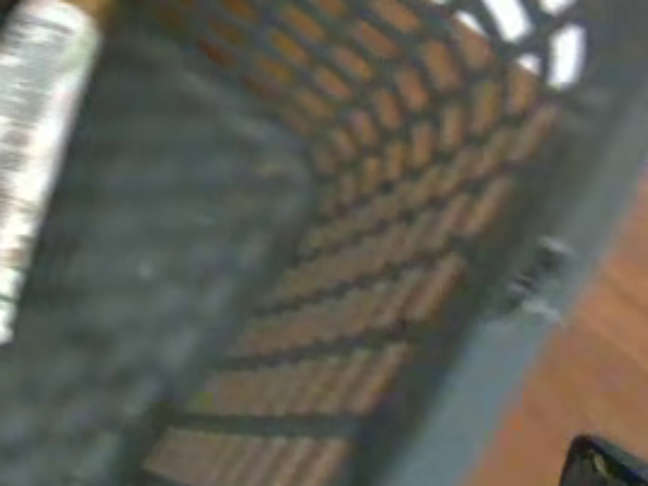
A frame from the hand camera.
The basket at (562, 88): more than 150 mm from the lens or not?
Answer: Yes
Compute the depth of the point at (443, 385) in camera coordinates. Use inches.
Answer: 8.7
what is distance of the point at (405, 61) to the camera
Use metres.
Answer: 0.386
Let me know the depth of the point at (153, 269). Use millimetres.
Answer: 439
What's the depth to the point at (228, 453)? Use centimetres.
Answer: 31.7
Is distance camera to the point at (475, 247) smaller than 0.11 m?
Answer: No
